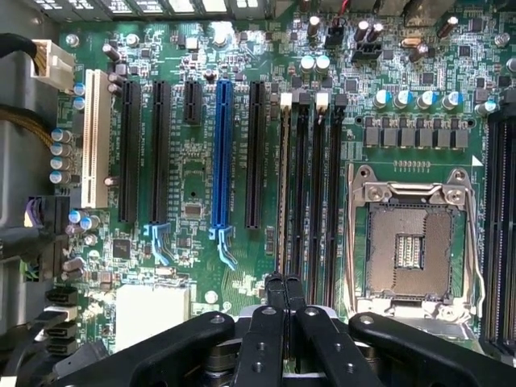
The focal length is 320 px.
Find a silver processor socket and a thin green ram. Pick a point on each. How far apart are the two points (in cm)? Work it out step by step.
Silver processor socket: pixel (415, 242), depth ≈ 19.1 cm
Thin green ram: pixel (284, 194), depth ≈ 19.6 cm
Offset across the image ≈ 8.4 cm
Depth offset = 19.6 - 19.1 = 0.5 cm
Straight-line distance = √(offset across the image² + depth offset²) = √(8.4² + 0.5²) = 8.4 cm
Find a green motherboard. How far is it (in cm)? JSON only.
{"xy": [193, 210], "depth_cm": 20.4}
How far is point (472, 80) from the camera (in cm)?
18.9
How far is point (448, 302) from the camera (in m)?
0.188
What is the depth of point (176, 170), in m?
0.205
